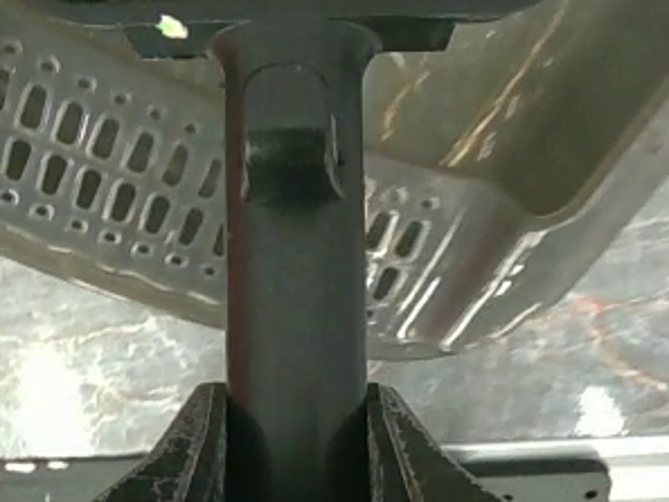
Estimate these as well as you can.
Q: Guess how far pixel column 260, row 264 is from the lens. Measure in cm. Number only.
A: 13.5
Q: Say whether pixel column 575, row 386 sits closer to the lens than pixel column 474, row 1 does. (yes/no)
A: No
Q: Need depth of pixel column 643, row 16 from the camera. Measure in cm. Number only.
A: 27.2
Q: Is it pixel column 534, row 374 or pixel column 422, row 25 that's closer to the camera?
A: pixel column 422, row 25
